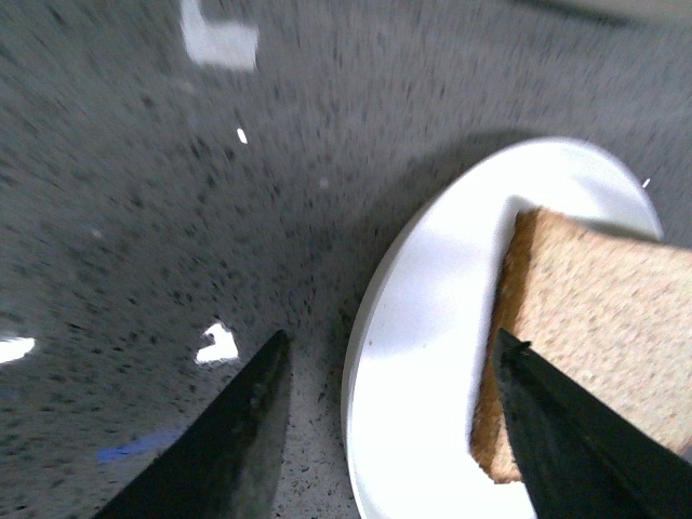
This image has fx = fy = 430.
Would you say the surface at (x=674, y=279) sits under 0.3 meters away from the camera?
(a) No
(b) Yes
(b)

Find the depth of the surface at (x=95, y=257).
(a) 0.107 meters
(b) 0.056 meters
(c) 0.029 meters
(a)

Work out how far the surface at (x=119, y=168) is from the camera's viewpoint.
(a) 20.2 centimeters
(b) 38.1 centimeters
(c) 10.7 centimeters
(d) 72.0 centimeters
(c)

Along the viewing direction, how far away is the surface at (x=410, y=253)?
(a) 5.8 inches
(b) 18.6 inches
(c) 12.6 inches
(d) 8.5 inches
(a)

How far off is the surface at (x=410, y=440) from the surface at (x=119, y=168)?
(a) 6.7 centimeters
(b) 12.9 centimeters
(b)

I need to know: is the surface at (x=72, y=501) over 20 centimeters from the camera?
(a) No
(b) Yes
(a)

